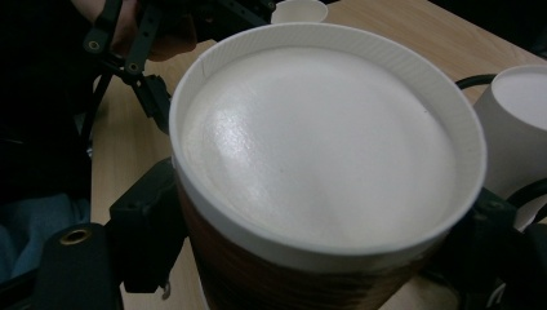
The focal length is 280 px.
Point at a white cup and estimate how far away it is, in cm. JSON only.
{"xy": [511, 103], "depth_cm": 14.1}
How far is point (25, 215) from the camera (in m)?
0.285
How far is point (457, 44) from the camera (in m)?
0.420
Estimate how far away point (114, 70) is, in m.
0.171
